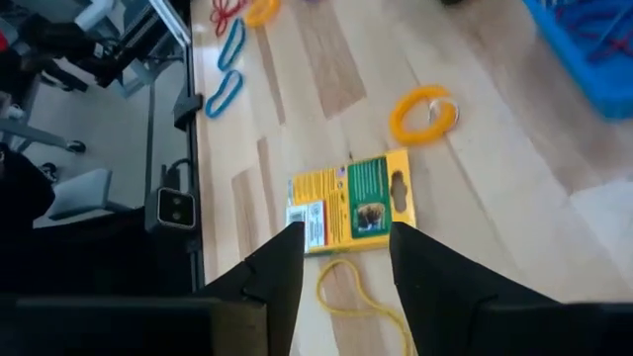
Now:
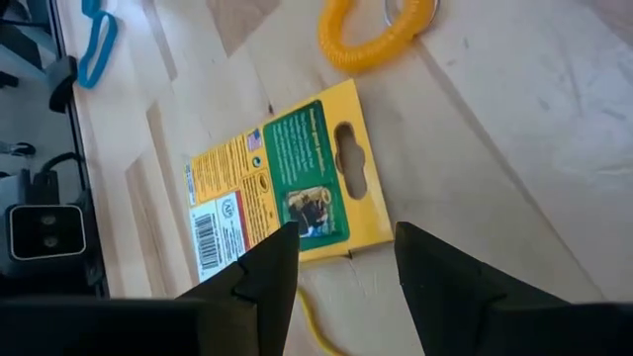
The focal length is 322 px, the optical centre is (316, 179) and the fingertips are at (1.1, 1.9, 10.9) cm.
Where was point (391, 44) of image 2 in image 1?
[430, 135]
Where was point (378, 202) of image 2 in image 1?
[411, 215]
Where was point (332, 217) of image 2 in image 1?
[383, 220]
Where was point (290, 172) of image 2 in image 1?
[361, 193]
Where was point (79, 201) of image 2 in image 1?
[191, 192]
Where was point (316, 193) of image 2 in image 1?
[376, 206]
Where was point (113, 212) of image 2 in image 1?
[217, 204]
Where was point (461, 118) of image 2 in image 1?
[462, 179]
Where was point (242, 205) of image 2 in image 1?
[326, 209]
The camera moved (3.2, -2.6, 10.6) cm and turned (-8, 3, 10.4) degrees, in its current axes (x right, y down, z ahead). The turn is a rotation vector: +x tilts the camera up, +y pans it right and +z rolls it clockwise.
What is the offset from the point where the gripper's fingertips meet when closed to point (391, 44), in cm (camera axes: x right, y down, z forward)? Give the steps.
Match in image 1: (430, 135)
Lens distortion: small
Corrected for the turn = (430, 135) rotated by (8, -3, -10.4) degrees = (401, 70)
Parallax in y = 70 − 44 = 26 px
Pixels from centre = 70 − 179 = -109 px
Depth = (focal length × move down − pixels from centre × move ahead) ÷ parallax = (322 × (-2.6) − (-109) × 10.6) ÷ 26 = (-837.2 − (-1155.4)) ÷ 26 = 318.2 ÷ 26 = 12.2 cm
Right of the camera = (x − centre x) × depth ÷ focal length = (391 − 316) × 12.2 ÷ 322 = 2.8 cm
Down from the camera = (y − centre y) × depth ÷ focal length = (44 − 179) × 12.2 ÷ 322 = -5.1 cm
Offset = (right, down, depth) − fingertips = (2.8, -5.1, 12.2) − (1.1, 1.9, 10.9) = (1.7, -7.0, 1.3) cm
Would the fingertips close on that exact spot? no
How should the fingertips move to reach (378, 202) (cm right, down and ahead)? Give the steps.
Match in image 1: (411, 215)
Lens distortion: small
Corrected for the turn = (411, 215) rotated by (8, -3, -10.4) degrees = (394, 154)
Parallax in y = 154 − 202 = -48 px
Pixels from centre = 154 − 179 = -25 px
Depth = (focal length × move down − pixels from centre × move ahead) ÷ parallax = (322 × (-2.6) − (-25) × 10.6) ÷ (-48) = (-837.2 − (-265)) ÷ (-48) = -572.2 ÷ (-48) = 11.9 cm
Right of the camera = (x − centre x) × depth ÷ focal length = (378 − 316) × 11.9 ÷ 322 = 2.3 cm
Down from the camera = (y − centre y) × depth ÷ focal length = (202 − 179) × 11.9 ÷ 322 = 0.8 cm
Offset = (right, down, depth) − fingertips = (2.3, 0.8, 11.9) − (1.1, 1.9, 10.9) = (1.2, -1.1, 1.0) cm
Would the fingertips close on that exact spot? maybe
